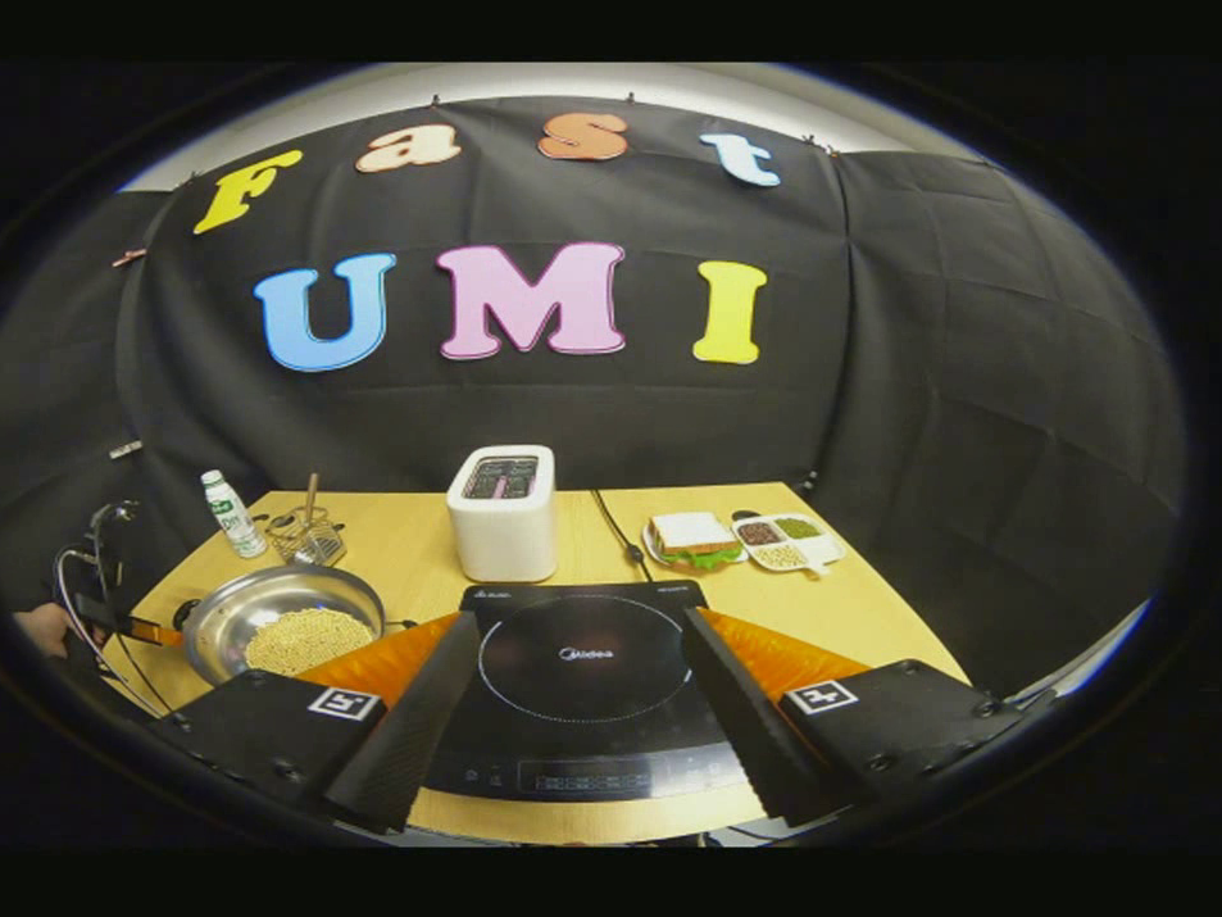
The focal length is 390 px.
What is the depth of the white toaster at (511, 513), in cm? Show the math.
Physical size ≈ 12.4 cm
Edge pixels: (451, 515), (554, 512)
Size in the image = sqrt((554 - 451)^2 + (515 - 512)^2) = 103 px
Depth = focal length * physical size / size in the image = 390 * 12.4 / 103 = 47.0 cm
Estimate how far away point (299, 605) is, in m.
0.394
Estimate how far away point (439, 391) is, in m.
0.752
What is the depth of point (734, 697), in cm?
8.5
